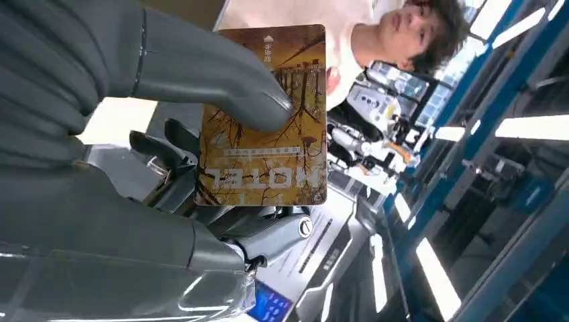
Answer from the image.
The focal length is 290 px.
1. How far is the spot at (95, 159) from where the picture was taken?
It's about 67.2 inches away.
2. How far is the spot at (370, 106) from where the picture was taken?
It's about 79.3 inches away.
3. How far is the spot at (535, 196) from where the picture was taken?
It's about 69.9 inches away.
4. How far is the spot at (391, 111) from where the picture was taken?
It's about 79.9 inches away.
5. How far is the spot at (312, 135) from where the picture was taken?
It's about 4.5 inches away.
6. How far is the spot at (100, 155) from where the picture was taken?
It's about 68.7 inches away.
